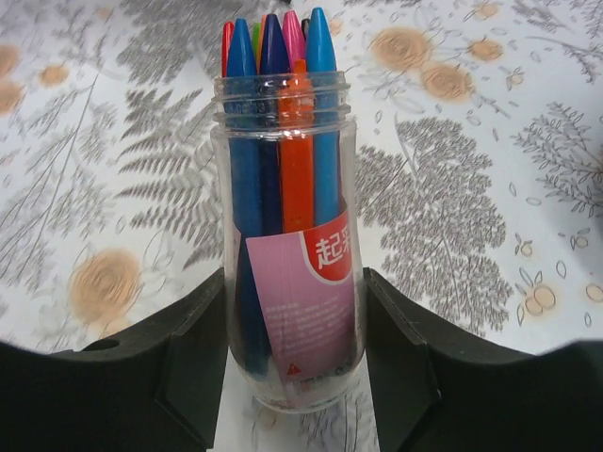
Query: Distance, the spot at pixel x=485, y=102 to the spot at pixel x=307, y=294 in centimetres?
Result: 19.0
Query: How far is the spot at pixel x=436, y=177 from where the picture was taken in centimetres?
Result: 21.0
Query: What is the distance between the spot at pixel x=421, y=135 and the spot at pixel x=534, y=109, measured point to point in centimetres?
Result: 7.1
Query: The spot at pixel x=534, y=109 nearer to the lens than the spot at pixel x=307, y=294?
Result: no
